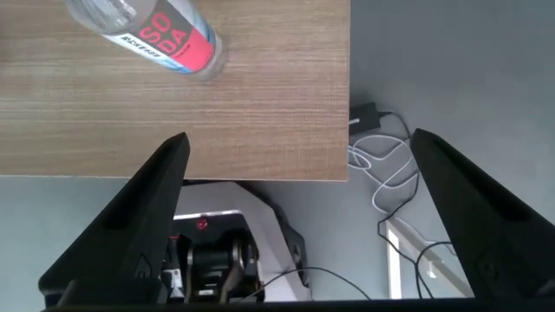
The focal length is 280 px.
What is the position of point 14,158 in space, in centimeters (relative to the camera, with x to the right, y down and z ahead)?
(-31.5, 0.3, 33.9)

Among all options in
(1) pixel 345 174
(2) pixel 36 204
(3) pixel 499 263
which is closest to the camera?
(3) pixel 499 263

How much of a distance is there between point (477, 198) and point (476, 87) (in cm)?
114.3

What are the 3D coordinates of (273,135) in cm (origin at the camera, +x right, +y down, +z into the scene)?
(-0.3, -2.2, 31.4)

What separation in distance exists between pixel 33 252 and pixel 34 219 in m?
0.131

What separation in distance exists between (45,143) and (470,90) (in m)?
1.184

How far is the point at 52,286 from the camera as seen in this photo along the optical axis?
61mm

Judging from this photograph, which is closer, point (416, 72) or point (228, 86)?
point (228, 86)

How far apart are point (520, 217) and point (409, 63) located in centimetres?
107.2

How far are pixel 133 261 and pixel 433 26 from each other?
120.0cm

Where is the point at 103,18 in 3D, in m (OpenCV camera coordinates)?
(-0.095, -0.076, 0.155)

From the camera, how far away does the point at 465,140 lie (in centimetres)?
99.5

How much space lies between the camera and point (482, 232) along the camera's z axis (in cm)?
8.0

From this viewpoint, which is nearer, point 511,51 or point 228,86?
point 228,86

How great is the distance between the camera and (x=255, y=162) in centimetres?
31.8

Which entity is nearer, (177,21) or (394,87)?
(177,21)

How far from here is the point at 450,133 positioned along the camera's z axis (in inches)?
39.36

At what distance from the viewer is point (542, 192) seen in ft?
3.209

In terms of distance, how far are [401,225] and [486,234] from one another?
3.105 ft

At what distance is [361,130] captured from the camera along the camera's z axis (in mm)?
1007

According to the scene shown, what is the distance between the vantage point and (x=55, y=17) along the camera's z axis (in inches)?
12.80

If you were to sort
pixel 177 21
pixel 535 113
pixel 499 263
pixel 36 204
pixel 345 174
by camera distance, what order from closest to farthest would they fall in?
pixel 499 263
pixel 177 21
pixel 345 174
pixel 535 113
pixel 36 204

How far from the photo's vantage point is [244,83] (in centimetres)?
31.4
